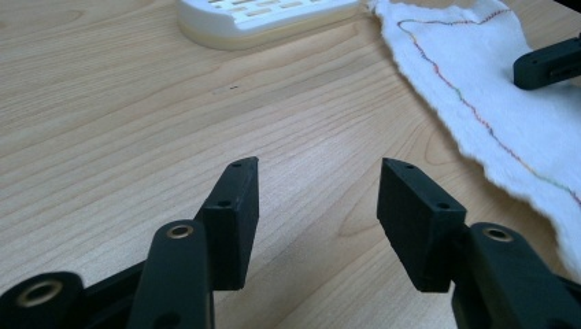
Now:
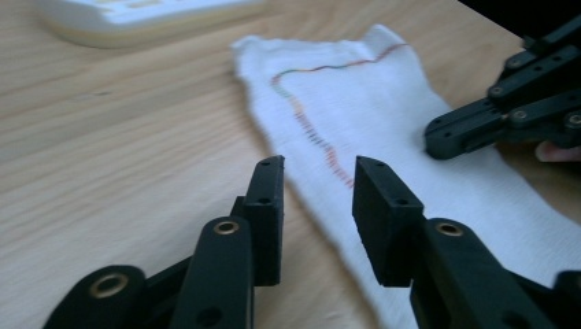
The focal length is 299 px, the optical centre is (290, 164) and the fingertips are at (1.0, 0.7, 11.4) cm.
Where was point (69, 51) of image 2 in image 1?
[203, 53]
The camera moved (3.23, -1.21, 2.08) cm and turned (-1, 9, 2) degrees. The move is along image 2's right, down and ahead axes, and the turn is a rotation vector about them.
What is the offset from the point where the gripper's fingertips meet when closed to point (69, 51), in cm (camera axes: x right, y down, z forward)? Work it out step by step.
Same point in image 1: (203, 53)
Lens distortion: small
Corrected for the turn = (203, 53) rotated by (1, -9, -2) degrees = (144, 44)
Disparity in x = 144 − 69 = 75 px
Pixels from centre = 144 − 290 = -146 px
Depth = (focal length × move right − pixels from centre × move ahead) / disparity = (299 × 3.23 − (-146) × 2.08) / 75 = (965.77 − (-303.68)) / 75 = 1269.45 / 75 = 16.9 cm
Right of the camera ≈ -12.7 cm
Down from the camera ≈ -6.5 cm
From the fingertips = (right, down, depth) − fingertips = (-12.7, -6.5, 16.9) − (1.0, 0.7, 11.4) = (-13.7, -7.2, 5.5) cm
If I closed now, would that point be between the fingertips? no
